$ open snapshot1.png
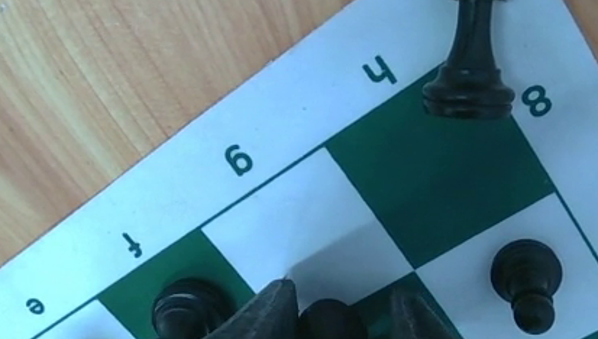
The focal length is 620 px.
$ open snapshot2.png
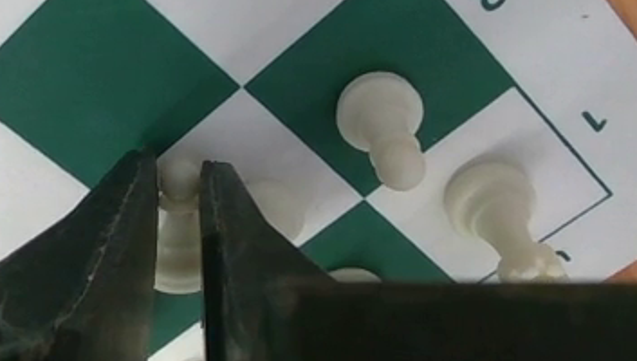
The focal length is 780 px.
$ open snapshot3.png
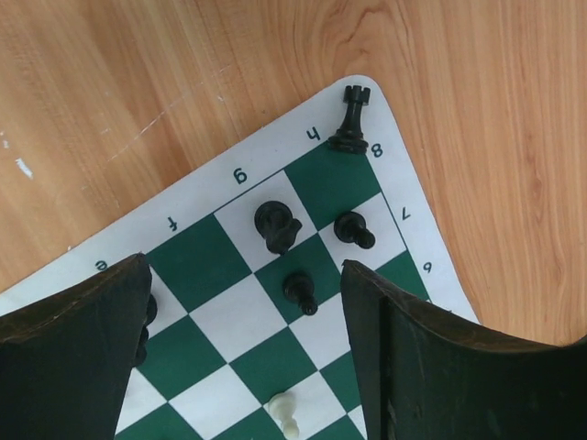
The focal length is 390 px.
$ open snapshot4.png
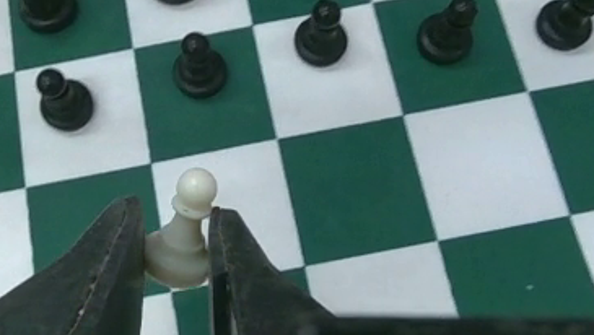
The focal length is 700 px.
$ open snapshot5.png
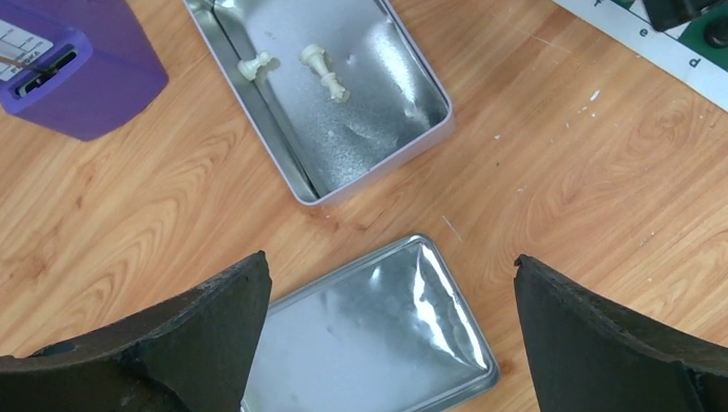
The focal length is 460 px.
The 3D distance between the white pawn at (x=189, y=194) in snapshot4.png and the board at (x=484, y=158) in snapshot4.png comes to 3.9 inches.
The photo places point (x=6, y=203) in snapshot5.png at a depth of 16.1 inches.
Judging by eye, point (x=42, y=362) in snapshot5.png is 2.6 inches from the camera.
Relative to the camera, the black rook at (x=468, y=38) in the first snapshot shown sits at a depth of 4.6 inches.
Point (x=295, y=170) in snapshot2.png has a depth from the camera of 6.2 inches.
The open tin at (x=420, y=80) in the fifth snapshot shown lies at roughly 12.8 inches from the camera.
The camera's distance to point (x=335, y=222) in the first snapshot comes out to 5.7 inches.
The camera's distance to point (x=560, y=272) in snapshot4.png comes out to 7.8 inches.
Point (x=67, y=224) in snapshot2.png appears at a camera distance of 4.0 inches.
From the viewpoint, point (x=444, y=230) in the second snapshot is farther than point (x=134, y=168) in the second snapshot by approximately 1.5 inches.
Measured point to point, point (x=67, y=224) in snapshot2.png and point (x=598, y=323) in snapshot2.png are 3.2 inches apart.
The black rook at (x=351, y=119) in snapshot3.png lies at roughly 6.8 inches from the camera.
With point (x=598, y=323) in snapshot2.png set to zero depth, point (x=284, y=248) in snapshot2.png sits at 2.4 inches.
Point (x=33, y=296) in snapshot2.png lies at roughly 3.1 inches from the camera.
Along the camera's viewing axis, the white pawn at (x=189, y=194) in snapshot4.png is 5.5 inches out.
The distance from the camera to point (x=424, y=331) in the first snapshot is 4.1 inches.
